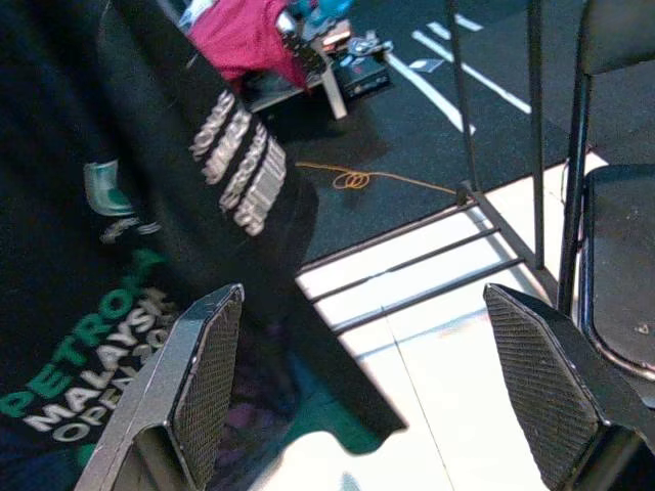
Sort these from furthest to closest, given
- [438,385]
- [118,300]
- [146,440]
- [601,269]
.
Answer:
[438,385], [601,269], [118,300], [146,440]

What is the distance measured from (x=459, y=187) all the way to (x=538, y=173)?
0.485 m

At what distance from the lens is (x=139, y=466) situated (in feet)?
0.217

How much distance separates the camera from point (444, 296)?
1.043 meters

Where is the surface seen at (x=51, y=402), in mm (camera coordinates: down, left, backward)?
(111, 191, -285)

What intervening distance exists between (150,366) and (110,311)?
0.242 m

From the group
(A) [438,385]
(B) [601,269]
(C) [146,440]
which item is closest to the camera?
(C) [146,440]

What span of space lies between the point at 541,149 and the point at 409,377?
54.0 centimetres

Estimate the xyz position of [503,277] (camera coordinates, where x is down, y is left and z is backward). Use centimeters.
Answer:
(8.9, -42.8, -102.5)

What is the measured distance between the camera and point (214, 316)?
0.092 meters

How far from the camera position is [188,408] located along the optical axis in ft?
0.245

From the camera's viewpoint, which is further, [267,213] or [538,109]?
[538,109]

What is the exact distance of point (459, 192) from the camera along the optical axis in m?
1.236

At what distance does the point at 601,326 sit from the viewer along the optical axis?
0.480m

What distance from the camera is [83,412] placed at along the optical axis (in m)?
0.302

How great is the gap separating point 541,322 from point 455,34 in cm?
94.6

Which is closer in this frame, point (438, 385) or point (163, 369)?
point (163, 369)

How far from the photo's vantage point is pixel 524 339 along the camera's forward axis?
94 mm

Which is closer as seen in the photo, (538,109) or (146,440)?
(146,440)

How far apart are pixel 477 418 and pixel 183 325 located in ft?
2.830

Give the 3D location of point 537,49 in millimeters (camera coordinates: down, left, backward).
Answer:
(-284, -308, -613)

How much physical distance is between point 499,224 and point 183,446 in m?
1.033

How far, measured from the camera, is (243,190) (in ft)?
0.955
